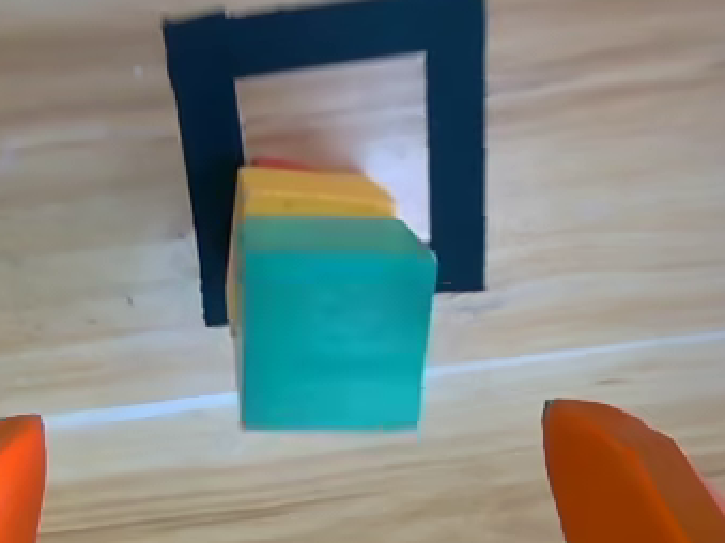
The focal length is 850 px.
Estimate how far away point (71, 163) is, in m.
0.281
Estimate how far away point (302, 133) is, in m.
0.280
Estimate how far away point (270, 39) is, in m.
0.268
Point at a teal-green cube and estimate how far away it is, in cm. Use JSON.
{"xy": [334, 302], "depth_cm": 18.1}
